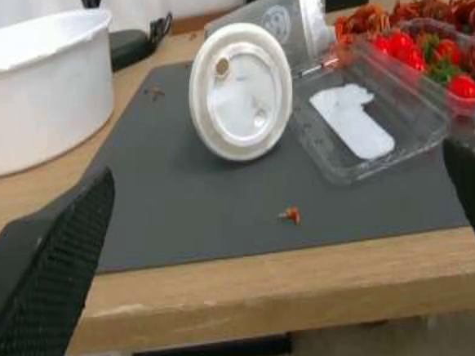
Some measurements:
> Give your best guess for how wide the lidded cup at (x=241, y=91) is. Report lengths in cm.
8.9
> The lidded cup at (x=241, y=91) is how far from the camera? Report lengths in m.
0.334
